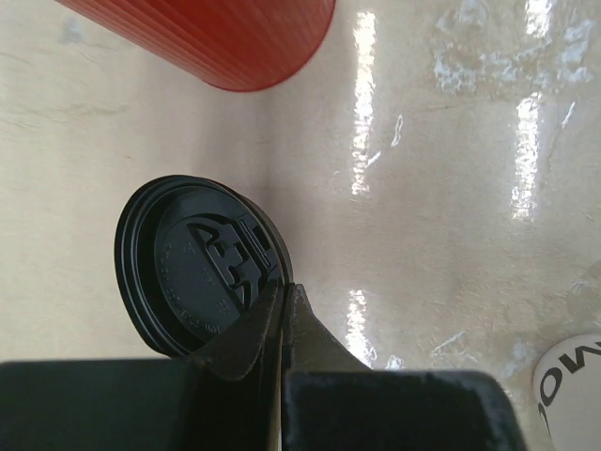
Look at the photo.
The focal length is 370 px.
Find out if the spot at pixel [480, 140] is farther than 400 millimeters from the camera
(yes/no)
No
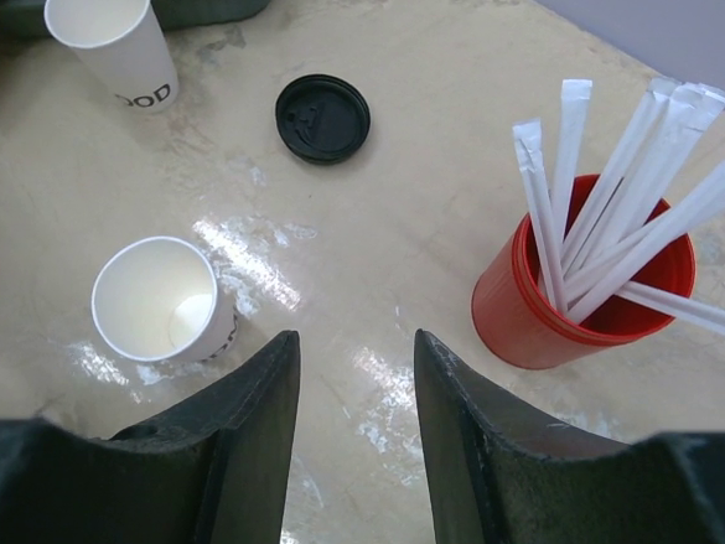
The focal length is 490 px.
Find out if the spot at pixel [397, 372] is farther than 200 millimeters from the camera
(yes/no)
Yes
